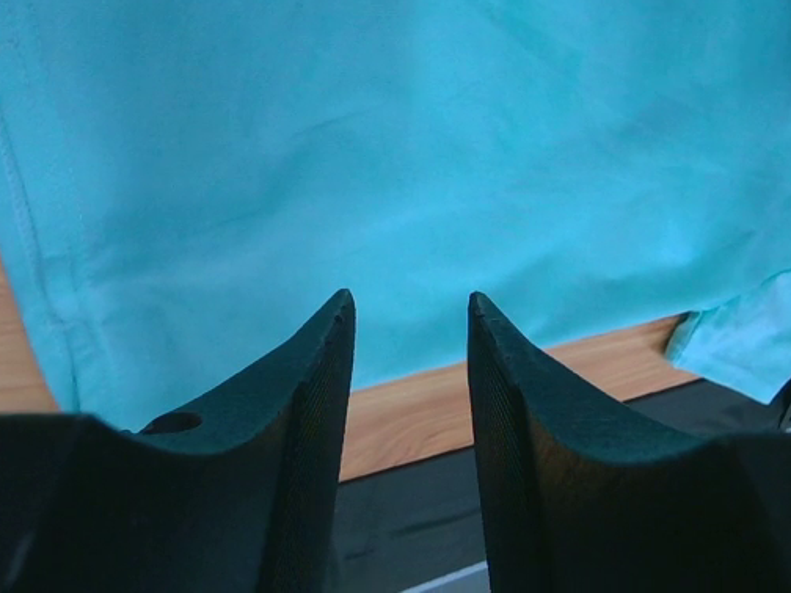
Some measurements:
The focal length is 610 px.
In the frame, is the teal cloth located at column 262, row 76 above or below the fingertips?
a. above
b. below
a.

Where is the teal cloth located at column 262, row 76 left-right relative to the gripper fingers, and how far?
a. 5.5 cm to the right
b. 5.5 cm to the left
b.

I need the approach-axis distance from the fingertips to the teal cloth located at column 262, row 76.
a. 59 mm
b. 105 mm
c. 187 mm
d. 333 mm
b.

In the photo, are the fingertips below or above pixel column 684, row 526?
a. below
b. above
b.

